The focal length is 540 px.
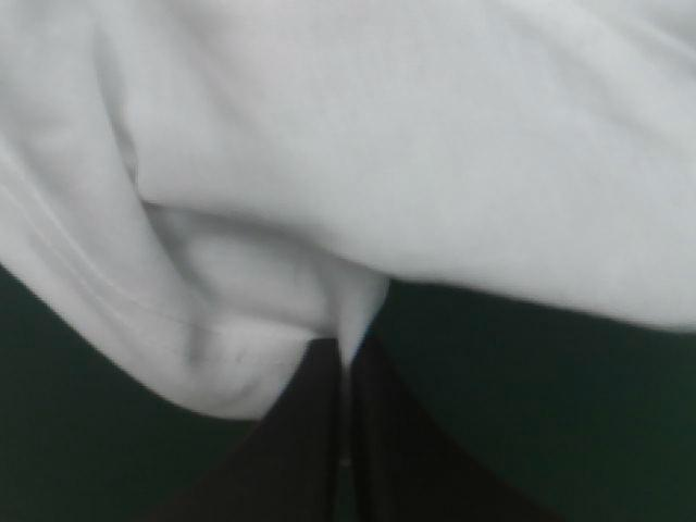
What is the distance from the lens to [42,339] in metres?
0.12

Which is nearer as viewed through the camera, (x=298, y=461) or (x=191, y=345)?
(x=298, y=461)

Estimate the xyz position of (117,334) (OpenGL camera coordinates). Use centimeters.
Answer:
(-4.8, -2.1, -11.5)

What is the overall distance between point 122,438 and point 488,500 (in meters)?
0.10

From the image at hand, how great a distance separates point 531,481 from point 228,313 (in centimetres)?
8.1

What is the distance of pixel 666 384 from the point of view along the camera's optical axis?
0.378ft

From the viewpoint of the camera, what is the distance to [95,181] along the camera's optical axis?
113 mm

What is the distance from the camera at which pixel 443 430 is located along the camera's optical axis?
0.08 meters

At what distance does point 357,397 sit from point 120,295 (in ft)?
0.18

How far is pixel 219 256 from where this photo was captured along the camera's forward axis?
0.382 feet

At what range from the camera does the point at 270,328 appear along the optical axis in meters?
0.12

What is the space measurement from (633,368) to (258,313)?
80 mm

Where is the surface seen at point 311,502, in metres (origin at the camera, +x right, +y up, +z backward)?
(-0.004, -0.030, -0.061)

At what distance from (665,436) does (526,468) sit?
0.101 ft

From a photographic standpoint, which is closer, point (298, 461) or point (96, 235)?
point (298, 461)

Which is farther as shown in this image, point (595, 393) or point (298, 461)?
point (595, 393)

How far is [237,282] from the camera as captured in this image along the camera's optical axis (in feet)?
0.38

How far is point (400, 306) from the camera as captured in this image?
11.3 cm

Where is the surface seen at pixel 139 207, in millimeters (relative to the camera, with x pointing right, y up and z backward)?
(-43, 6, -114)

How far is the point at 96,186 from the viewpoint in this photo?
0.371 ft

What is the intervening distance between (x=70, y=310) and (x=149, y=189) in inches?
1.21
